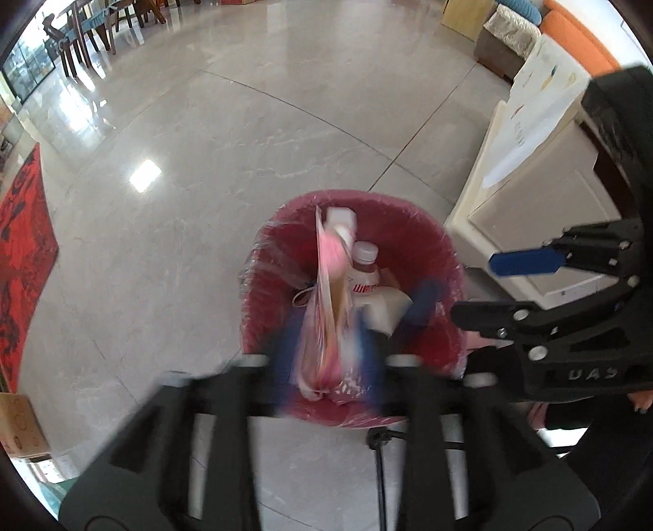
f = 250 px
distance from camera to the spot at <390, 298>?
about 11.1 inches
How far is the spot at <364, 216> from me, looking through this camera?
about 9.9 inches
How much farther away does the spot at <500, 121> sit than the spot at <461, 406>?
about 18.6 inches
i need the depth for the spot at <245, 135>
about 20.7 inches
How far from the camera would you say the spot at <201, 411> is?
about 2.7 inches
In the actual world, the spot at <245, 135> is how far from the spot at <390, 298>?
about 19.4 inches
Find the distance between the spot at <385, 190> and the camera.
about 20.0 inches
What is the direct line distance between the spot at <461, 406> and the spot at <500, 121>?
about 31.3 inches
